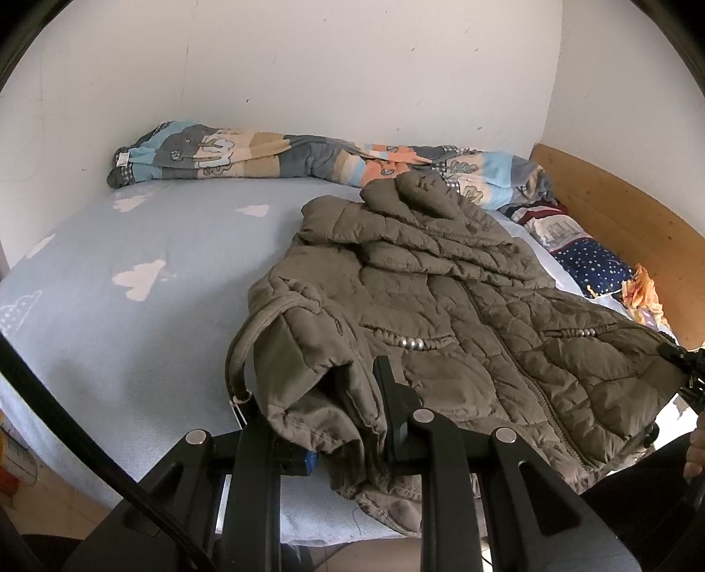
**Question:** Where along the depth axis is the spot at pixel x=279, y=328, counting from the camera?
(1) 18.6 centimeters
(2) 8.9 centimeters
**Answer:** (2)

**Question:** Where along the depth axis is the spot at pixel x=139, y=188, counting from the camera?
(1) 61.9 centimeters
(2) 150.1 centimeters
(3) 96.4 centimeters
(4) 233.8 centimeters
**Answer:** (1)

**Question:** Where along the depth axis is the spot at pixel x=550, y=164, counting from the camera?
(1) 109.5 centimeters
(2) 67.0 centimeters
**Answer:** (1)

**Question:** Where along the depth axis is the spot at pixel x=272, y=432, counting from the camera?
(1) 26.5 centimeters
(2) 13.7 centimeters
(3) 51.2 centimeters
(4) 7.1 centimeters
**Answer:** (4)

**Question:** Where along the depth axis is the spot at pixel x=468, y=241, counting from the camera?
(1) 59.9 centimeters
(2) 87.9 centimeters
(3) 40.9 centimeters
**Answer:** (3)

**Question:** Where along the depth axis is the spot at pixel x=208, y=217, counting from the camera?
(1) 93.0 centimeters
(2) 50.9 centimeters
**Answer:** (2)

